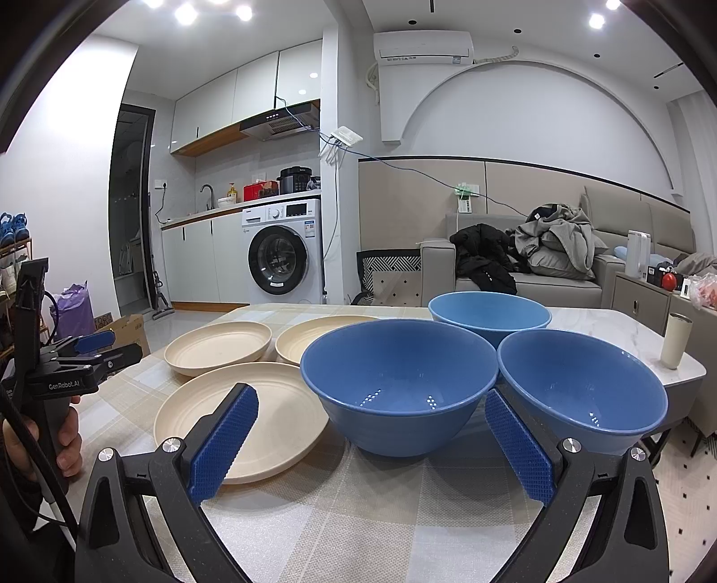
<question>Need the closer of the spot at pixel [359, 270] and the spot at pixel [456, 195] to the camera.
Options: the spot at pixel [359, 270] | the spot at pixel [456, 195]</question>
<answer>the spot at pixel [456, 195]</answer>
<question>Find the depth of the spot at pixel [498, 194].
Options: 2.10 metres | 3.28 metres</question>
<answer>2.10 metres</answer>
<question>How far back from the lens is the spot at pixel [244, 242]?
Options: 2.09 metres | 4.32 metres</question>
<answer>2.09 metres</answer>
